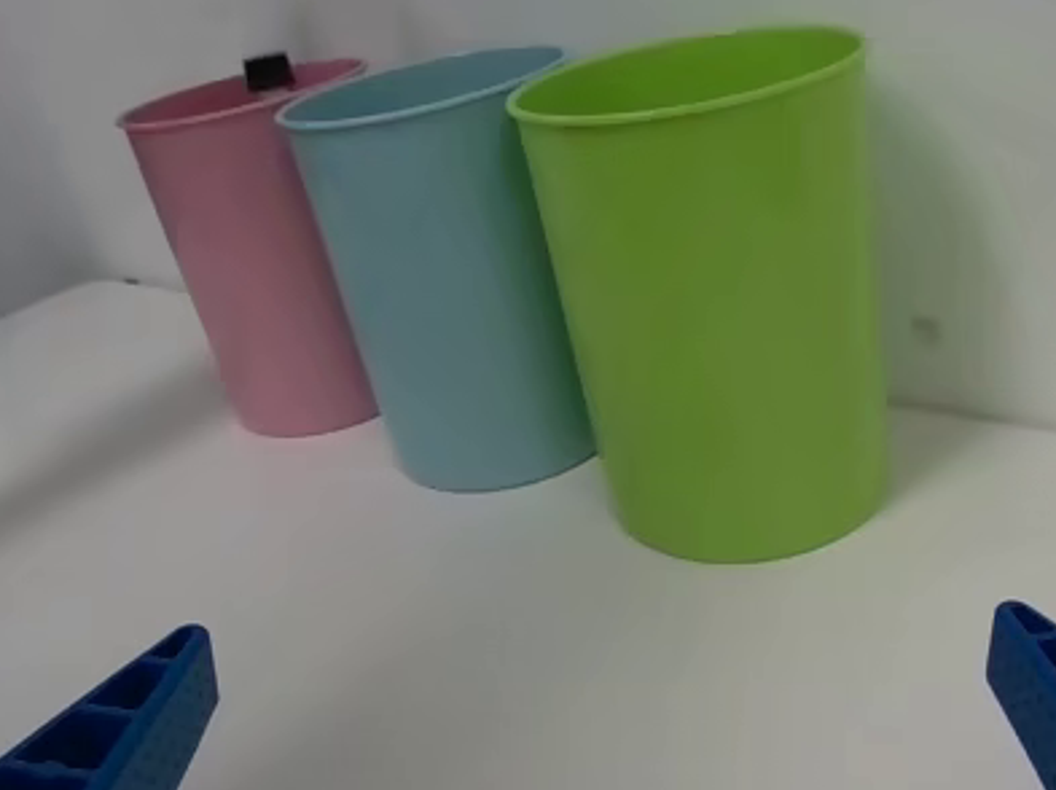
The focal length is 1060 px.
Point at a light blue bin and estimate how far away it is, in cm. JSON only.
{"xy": [447, 270], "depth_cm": 54.3}
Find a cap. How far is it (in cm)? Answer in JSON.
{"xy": [267, 63], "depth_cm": 68.7}
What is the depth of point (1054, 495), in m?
0.51
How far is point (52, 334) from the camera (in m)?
1.01
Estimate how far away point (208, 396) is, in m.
0.82
